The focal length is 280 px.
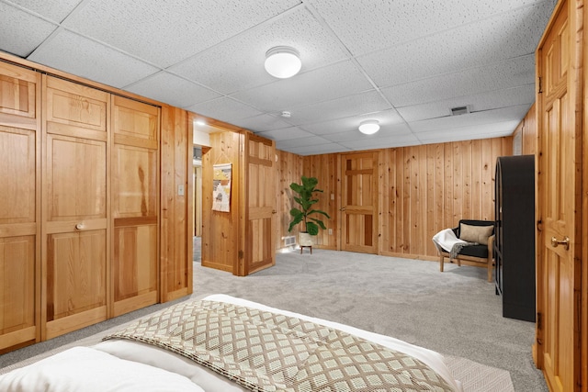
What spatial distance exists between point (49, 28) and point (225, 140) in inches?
113

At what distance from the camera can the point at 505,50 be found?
2.04m

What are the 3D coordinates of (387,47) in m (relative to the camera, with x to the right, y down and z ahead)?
(0.68, -1.08, 2.02)

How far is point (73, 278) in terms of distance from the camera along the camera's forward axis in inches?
98.7

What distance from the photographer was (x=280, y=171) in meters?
6.39

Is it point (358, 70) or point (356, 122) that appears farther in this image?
point (356, 122)

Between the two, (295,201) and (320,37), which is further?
(295,201)

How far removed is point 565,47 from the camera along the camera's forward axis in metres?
1.45

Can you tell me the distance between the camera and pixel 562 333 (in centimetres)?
149

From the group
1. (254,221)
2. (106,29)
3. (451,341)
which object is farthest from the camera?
(254,221)

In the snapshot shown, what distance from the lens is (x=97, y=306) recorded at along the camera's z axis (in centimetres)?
267

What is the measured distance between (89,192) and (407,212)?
531 centimetres

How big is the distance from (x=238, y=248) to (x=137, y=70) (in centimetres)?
279

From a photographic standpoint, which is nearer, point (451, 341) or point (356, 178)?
point (451, 341)

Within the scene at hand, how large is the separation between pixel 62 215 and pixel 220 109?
193 centimetres

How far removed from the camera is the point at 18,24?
69.1 inches

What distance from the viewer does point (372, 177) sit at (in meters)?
6.19

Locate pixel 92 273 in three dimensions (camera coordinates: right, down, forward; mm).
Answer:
(-1912, 732, 2635)

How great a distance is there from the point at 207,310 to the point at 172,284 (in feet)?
7.20

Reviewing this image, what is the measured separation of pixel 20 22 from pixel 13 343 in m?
2.32

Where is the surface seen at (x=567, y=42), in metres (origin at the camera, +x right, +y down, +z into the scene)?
(1.39, -0.78, 1.41)

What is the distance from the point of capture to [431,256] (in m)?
5.42

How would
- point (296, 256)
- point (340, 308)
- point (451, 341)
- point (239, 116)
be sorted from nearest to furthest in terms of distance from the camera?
point (451, 341), point (340, 308), point (239, 116), point (296, 256)
